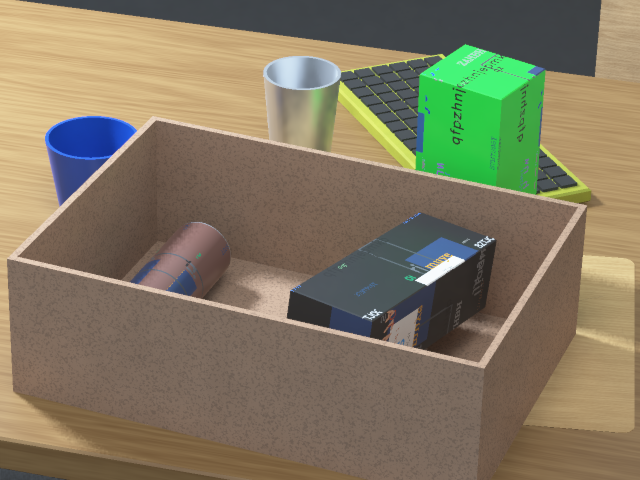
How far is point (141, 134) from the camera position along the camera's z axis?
203.2cm

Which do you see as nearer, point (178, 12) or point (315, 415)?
point (315, 415)

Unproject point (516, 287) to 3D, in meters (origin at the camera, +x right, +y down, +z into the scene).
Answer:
(0.160, 0.039, 1.998)

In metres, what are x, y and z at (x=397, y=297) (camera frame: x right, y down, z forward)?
(0.058, 0.043, 1.835)

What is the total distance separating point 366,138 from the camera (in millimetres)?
2296

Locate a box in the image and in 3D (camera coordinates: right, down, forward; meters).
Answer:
(402, 284), at (0.063, 0.034, 1.856)

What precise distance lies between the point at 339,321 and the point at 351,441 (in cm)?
8.9

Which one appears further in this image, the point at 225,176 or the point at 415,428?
the point at 225,176

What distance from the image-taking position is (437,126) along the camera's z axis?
1.997m

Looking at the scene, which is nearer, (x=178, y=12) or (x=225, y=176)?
(x=225, y=176)

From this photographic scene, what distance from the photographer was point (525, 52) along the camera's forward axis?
414.7 centimetres

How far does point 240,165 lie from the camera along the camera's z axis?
204.5cm

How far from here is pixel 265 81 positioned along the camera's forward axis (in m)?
2.150

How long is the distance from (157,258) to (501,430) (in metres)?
0.338

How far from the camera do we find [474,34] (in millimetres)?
4205

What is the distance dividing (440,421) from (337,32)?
2478 millimetres

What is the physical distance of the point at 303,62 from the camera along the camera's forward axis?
2188 millimetres

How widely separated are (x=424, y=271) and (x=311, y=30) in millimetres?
2355
